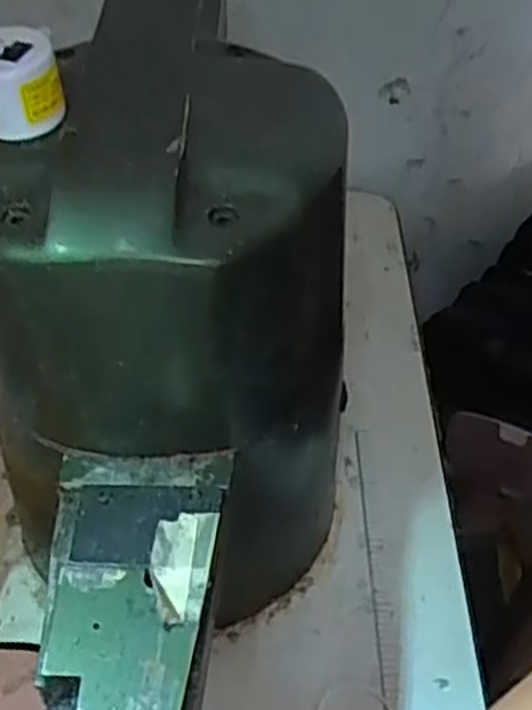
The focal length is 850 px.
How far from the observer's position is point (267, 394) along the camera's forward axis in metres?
0.422

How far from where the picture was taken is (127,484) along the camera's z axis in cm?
41.8

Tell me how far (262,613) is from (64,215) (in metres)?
0.330

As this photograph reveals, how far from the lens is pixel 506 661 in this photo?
3.469 ft

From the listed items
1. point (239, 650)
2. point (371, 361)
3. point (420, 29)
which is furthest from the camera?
point (420, 29)

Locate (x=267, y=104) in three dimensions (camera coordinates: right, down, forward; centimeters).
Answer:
(0.0, -11.8, 40.4)

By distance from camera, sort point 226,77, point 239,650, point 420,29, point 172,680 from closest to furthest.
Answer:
point 172,680
point 226,77
point 239,650
point 420,29

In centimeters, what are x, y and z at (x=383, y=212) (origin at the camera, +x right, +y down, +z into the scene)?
(11.3, -13.8, 83.2)

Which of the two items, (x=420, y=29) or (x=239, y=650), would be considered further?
(x=420, y=29)

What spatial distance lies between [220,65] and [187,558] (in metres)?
0.238

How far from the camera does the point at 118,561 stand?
1.274ft

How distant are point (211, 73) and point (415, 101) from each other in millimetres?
448

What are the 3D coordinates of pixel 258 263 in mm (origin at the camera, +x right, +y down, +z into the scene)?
(-3, -39, 359)

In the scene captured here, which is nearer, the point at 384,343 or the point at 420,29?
the point at 384,343

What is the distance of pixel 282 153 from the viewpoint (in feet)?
1.248

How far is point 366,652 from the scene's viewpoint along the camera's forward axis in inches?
21.61

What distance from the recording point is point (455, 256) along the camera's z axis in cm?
97.0

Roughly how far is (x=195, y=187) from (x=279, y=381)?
10.9 centimetres

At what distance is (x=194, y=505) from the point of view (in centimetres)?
40.8

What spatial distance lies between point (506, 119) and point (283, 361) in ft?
1.778

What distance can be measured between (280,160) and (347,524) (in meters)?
0.320

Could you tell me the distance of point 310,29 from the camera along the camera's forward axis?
0.861 meters

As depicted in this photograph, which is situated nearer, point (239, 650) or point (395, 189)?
point (239, 650)
